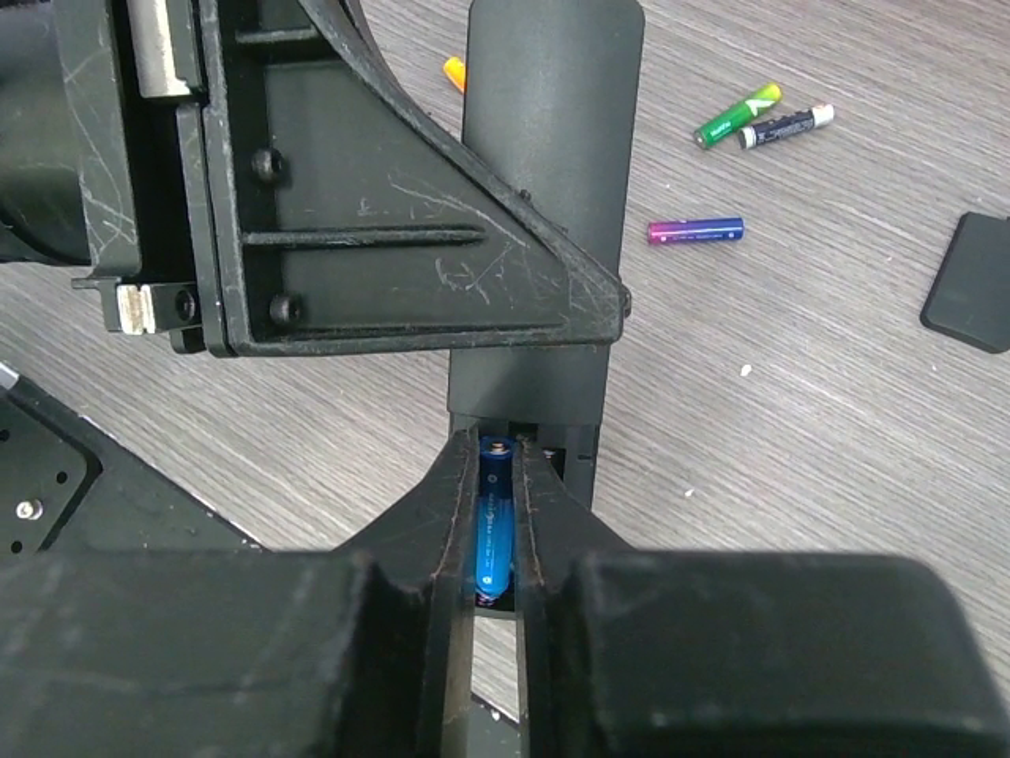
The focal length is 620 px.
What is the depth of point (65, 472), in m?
0.306
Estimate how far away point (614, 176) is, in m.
0.135
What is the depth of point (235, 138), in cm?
11.8
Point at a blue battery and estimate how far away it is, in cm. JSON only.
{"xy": [496, 520], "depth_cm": 14.1}
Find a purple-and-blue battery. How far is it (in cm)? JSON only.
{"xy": [696, 229], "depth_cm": 28.3}
